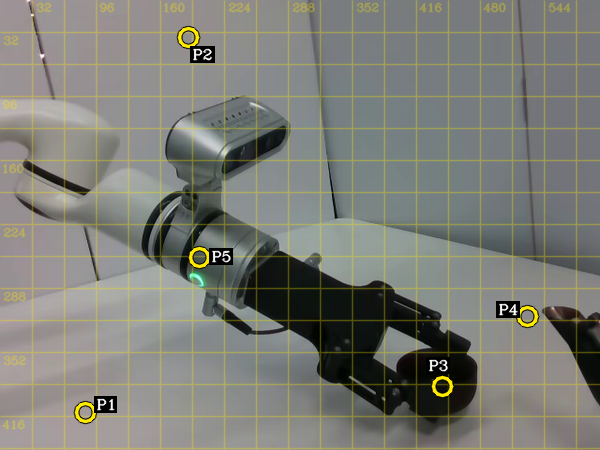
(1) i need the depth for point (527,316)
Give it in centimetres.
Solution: 51.2 cm or so.
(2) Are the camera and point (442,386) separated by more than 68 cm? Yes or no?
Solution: no
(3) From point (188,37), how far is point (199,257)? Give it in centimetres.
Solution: Somewhere around 53.5 cm.
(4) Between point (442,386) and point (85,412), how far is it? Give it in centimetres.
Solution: I'd say 27.7 cm.
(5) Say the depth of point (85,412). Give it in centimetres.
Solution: I'd say 44.9 cm.
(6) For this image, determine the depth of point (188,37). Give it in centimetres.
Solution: Maybe 82.8 cm.
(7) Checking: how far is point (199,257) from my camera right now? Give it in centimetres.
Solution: It's 39.2 cm away.
